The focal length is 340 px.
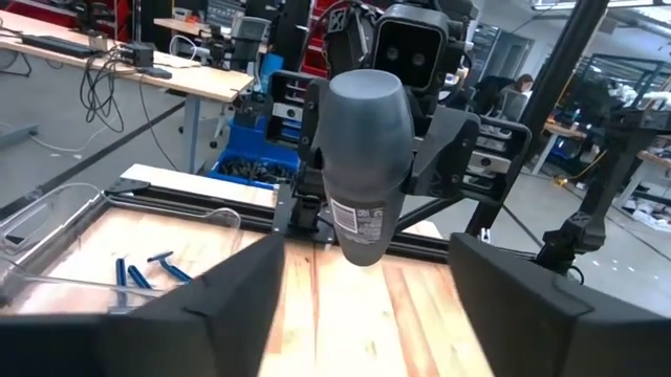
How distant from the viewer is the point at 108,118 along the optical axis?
9.459 feet

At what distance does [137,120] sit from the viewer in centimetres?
303.5

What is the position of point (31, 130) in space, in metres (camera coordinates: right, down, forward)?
(-2.184, -0.436, 2.393)

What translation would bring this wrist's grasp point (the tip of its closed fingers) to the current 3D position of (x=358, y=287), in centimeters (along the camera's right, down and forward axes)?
(2.5, 15.4, 50.0)

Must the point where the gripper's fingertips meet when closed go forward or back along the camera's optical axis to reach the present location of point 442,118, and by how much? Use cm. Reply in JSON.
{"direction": "forward", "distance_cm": 9.9}

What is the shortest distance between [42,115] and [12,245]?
302.7cm

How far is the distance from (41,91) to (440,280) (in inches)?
152.01

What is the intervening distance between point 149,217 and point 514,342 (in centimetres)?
67.6

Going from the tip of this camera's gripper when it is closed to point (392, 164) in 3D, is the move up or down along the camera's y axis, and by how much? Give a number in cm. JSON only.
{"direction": "up", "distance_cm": 3.1}

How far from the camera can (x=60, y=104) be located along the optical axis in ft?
9.518

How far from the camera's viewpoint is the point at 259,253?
3.41 inches

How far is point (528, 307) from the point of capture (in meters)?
0.069

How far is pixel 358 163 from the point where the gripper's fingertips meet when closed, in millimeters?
51

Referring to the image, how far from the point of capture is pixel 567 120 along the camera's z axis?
4.952m

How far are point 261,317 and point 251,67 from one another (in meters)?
3.223

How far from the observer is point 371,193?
0.525 feet

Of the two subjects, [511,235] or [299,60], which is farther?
[299,60]

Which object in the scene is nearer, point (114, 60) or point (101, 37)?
point (114, 60)

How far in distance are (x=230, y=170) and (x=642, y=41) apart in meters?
5.519

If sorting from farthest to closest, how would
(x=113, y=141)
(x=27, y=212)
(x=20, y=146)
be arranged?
(x=113, y=141), (x=20, y=146), (x=27, y=212)

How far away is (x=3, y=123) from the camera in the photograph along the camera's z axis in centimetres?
234.2

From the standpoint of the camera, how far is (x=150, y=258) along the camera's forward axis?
523 mm

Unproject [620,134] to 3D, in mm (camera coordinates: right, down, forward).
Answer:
(595, -120, 708)

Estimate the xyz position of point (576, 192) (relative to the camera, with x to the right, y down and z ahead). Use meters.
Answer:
(3.359, 0.010, 4.745)

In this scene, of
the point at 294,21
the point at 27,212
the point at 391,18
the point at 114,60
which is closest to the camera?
the point at 391,18

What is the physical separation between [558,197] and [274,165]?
3899 mm
